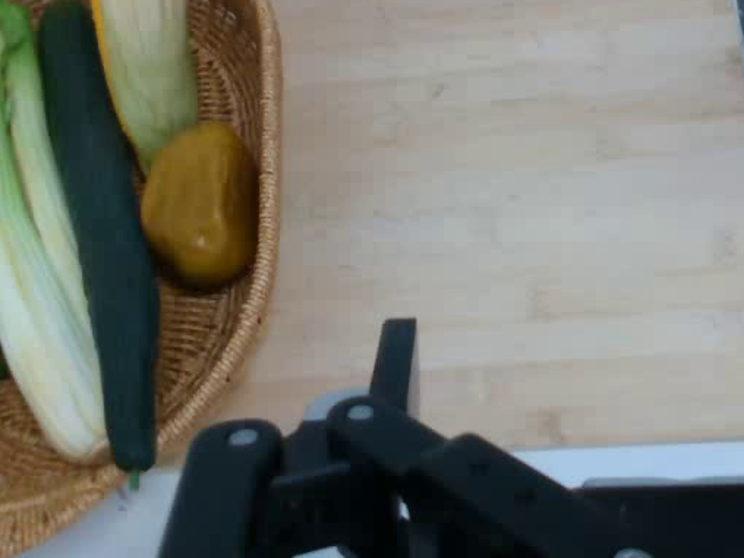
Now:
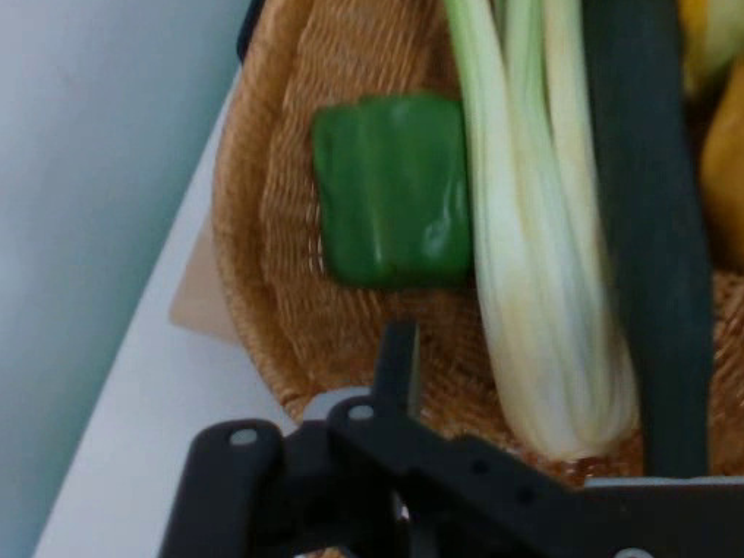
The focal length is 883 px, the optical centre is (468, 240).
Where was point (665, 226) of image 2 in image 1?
[114, 265]
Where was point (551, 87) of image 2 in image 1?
[30, 202]
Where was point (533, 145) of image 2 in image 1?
[21, 244]
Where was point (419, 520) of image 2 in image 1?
on the gripper
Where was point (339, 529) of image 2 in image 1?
on the gripper
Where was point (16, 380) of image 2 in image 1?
out of view
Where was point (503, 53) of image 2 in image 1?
out of view
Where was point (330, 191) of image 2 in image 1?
out of view
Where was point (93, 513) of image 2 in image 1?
out of view
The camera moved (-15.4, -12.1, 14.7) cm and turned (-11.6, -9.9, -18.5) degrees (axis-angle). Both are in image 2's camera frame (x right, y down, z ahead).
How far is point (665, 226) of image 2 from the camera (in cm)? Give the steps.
In image 1: (114, 265)
Lens distortion: small
Corrected for the turn = (114, 265) rotated by (11.6, 9.9, 18.5) degrees = (311, 3)
Parallax in x = 311 − 665 = -354 px
Pixels from centre = 311 − 468 = -157 px
Depth = (focal length × move right − pixels from centre × move ahead) / parallax = (883 × (-15.4) − (-157) × 14.7) / (-354) = (-13598.2 − (-2307.9)) / (-354) = -11290.3 / (-354) = 31.9 cm
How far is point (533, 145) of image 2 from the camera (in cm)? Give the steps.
In image 1: (21, 244)
Lens distortion: small
Corrected for the turn = (21, 244) rotated by (11.6, 9.9, 18.5) degrees = (234, -44)
Parallax in x = 234 − 533 = -299 px
Pixels from centre = 234 − 468 = -234 px
Depth = (focal length × move right − pixels from centre × move ahead) / parallax = (883 × (-15.4) − (-234) × 14.7) / (-299) = (-13598.2 − (-3439.8)) / (-299) = -10158.4 / (-299) = 34.0 cm
